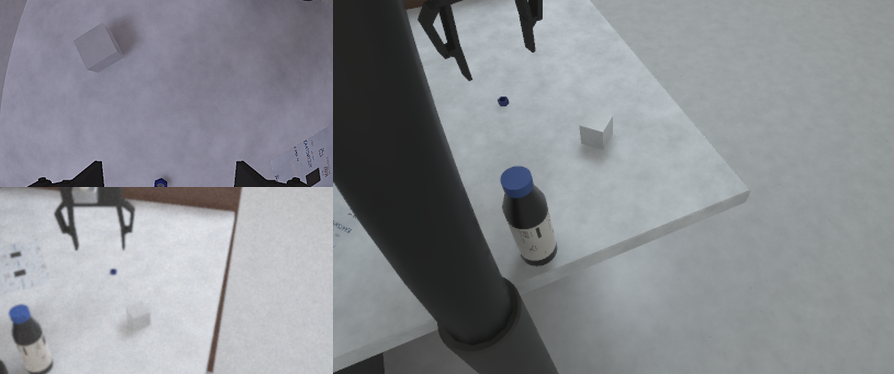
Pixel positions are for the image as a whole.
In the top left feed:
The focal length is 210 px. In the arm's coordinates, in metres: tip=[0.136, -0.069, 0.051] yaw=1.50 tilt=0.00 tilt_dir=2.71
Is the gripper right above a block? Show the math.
Block: pixel (98, 48)
Spot straight below the gripper: (169, 139)
Gap right in the picture: about -0.075 m
Gap up in the picture: about 0.105 m
Picture right, in the arm's axes = (cos(yaw), sin(yaw)) = (cos(1.50), sin(1.50)) = (0.071, 0.997)
Picture up, in the arm's axes = (-sin(yaw), cos(yaw)) = (-0.997, 0.071)
Move = gap right * picture right + gap up * picture up = -0.075 * (0.071, 0.997) + 0.105 * (-0.997, 0.071) = (-0.110, -0.067) m
Target = tip + move = (0.136, -0.069) + (-0.110, -0.067) = (0.026, -0.136) m
Distance to move = sqrt((-0.110)^2 + (-0.067)^2) = 0.129 m
Lined up (within 0.02 m)? 0.129 >= 0.02, so no
